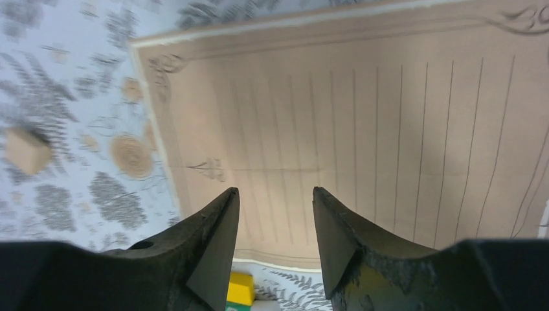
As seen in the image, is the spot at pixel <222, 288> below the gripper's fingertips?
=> yes
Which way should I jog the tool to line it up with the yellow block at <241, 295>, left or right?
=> left
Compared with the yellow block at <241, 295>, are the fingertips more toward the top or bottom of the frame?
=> top
